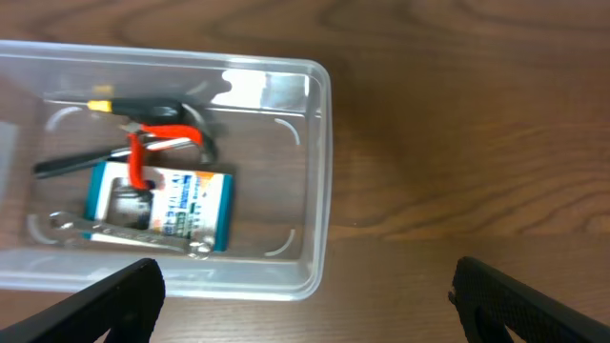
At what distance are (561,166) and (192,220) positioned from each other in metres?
0.405

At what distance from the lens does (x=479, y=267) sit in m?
0.084

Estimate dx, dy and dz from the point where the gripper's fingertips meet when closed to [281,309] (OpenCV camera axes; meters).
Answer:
(-0.020, 0.105, 0.216)

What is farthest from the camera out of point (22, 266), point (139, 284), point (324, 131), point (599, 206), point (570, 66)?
point (570, 66)

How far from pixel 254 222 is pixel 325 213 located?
0.389 feet

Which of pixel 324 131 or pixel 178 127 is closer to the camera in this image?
pixel 324 131

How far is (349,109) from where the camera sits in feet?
1.144

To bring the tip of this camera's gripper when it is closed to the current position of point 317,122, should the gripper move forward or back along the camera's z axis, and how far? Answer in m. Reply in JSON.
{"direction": "forward", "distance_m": 0.160}

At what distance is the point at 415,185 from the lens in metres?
0.336

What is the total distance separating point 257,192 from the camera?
0.330 m

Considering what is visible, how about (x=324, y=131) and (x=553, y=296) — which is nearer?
(x=324, y=131)

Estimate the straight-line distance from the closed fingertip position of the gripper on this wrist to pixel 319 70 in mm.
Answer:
195

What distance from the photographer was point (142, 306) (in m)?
0.085

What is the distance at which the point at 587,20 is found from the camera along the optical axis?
0.377 meters

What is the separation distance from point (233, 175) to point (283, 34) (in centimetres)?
17.5

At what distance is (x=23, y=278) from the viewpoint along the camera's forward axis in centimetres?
22.5

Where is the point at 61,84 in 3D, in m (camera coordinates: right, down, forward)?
(-0.237, -0.085, 0.302)

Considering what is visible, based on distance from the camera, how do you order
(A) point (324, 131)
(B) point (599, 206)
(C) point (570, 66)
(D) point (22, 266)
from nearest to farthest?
(A) point (324, 131), (D) point (22, 266), (B) point (599, 206), (C) point (570, 66)

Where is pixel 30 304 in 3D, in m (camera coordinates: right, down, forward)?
(-0.268, 0.133, 0.303)

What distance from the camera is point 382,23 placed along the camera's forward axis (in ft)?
1.208

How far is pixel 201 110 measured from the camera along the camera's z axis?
1.123 feet

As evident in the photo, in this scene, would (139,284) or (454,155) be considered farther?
(454,155)

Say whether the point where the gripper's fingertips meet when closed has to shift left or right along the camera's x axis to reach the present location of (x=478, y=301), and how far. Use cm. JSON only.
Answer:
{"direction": "right", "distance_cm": 4.8}

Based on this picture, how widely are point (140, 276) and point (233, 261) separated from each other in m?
0.242

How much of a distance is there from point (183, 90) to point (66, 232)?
19.1cm

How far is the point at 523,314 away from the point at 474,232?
11.73 inches

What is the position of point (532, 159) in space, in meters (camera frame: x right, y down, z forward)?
(0.259, -0.012, 0.345)
